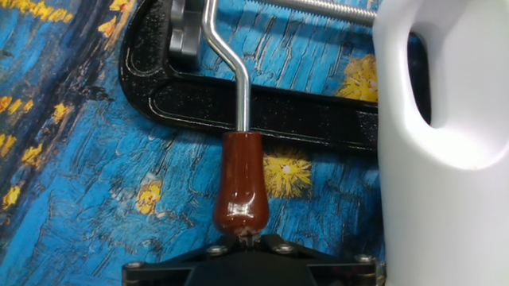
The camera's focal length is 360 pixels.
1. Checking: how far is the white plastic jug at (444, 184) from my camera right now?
22 cm
